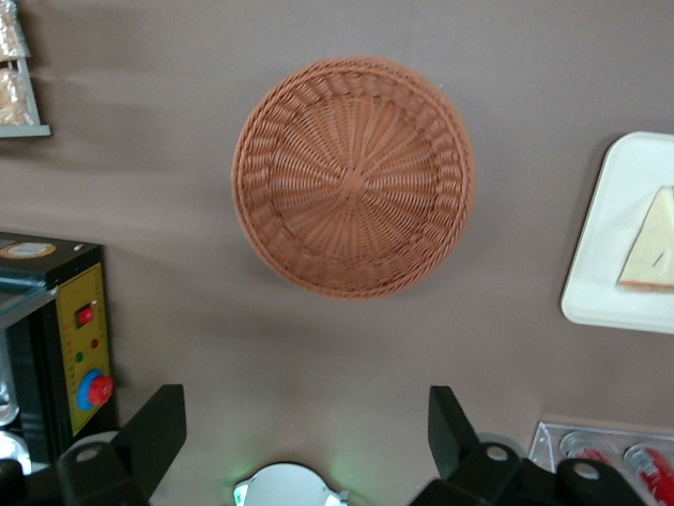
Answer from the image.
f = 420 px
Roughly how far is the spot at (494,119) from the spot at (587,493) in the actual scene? 19.9in or so.
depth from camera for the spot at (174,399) Around 5.5in.
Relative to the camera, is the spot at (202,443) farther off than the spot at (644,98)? Yep
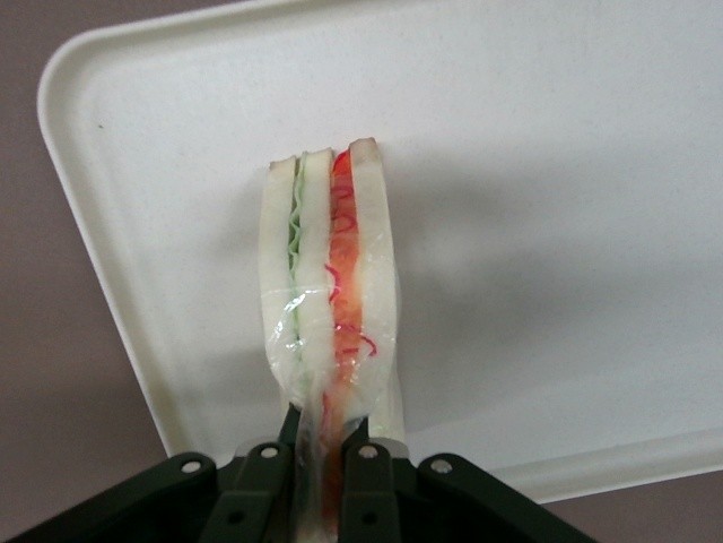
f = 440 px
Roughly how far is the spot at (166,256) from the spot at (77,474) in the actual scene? 5.5in or so.
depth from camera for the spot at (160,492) Around 3.9in.
